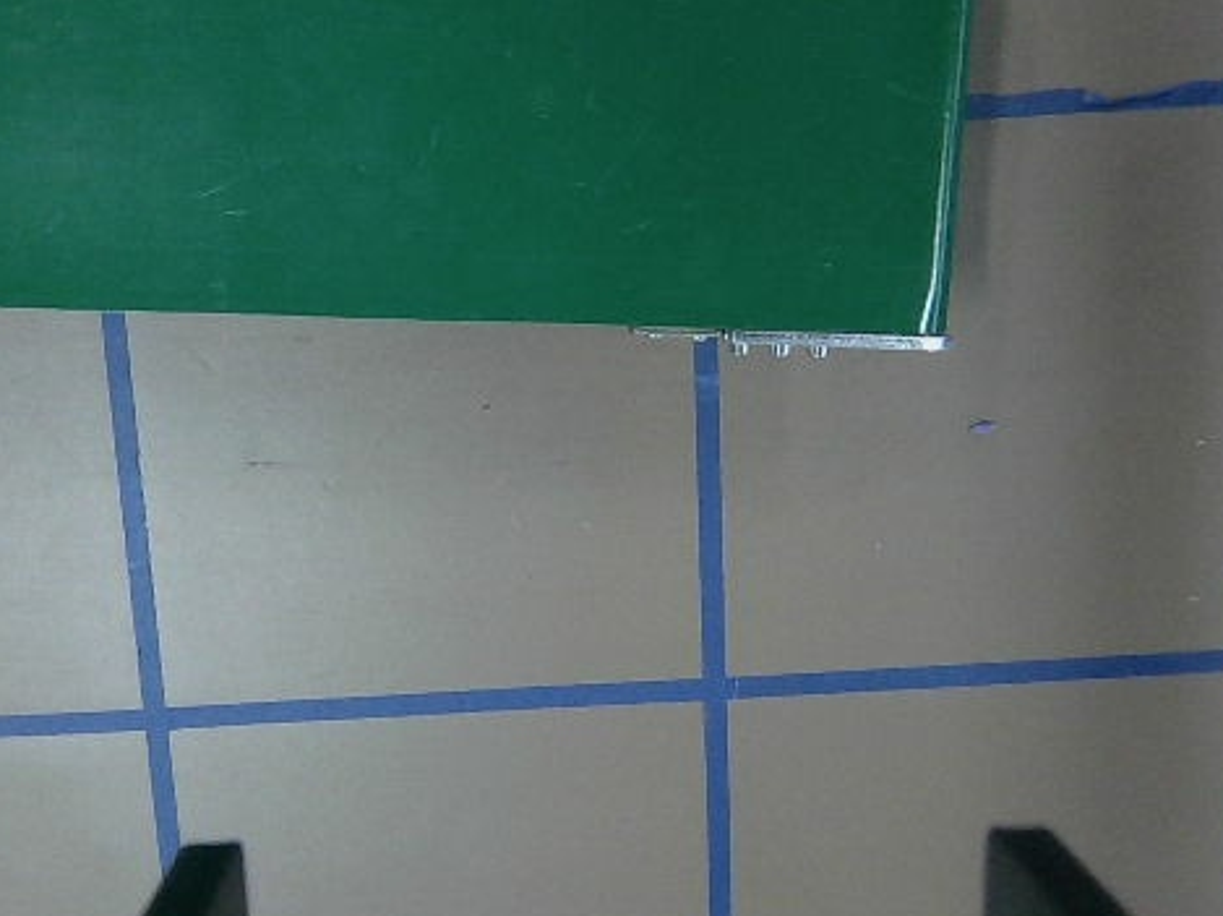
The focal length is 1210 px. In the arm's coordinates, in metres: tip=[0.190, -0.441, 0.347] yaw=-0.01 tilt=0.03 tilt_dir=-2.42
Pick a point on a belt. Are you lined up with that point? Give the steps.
Belt: pixel (332, 87)
Going straight down, the gripper lands at: (565, 455)
Error right in the picture ≈ -0.080 m
Error up in the picture ≈ 0.142 m
Picture right, in the arm's axes = (cos(yaw), sin(yaw)) = (cos(-0.01), sin(-0.01)) = (1.000, -0.010)
Picture up, in the arm's axes = (-sin(yaw), cos(yaw)) = (0.010, 1.000)
Move = error right · picture right + error up · picture up = -0.080 · (1.000, -0.010) + 0.142 · (0.010, 1.000) = (-0.079, 0.143) m
Goal = tip + move = (0.190, -0.441) + (-0.079, 0.143) = (0.111, -0.298) m
Length of the move = √((-0.079)² + 0.143²) = 0.163 m
Lined up (within 0.02 m)? 0.163 ≥ 0.02, so no
